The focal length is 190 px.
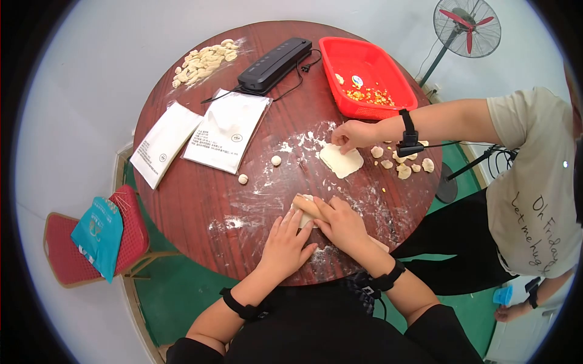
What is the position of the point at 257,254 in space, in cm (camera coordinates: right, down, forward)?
(-10.1, 15.8, 38.1)

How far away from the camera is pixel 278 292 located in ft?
1.174

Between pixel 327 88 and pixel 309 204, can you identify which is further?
pixel 327 88

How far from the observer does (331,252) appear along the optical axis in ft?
1.323

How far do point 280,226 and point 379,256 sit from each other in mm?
207

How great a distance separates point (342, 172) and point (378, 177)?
0.344ft

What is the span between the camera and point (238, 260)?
37.5cm

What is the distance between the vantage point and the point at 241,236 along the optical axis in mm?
393

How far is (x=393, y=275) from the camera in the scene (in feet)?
0.970

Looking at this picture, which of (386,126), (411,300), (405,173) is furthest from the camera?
(405,173)

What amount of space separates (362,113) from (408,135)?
0.168 meters

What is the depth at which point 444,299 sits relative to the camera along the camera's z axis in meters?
0.785

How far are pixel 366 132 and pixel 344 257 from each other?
0.288 meters

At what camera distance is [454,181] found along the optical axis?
1.075 meters

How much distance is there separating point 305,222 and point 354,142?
0.221 m

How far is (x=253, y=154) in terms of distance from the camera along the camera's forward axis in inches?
17.89

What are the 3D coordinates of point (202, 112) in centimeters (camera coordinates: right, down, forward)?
(-31.1, -21.5, 48.6)

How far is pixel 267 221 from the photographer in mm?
409

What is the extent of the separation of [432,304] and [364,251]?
182mm

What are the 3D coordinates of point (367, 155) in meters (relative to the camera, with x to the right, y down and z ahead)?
(0.171, -0.075, 0.489)

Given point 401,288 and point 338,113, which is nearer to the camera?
point 401,288

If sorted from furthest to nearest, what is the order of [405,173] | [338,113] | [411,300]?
[338,113] → [405,173] → [411,300]
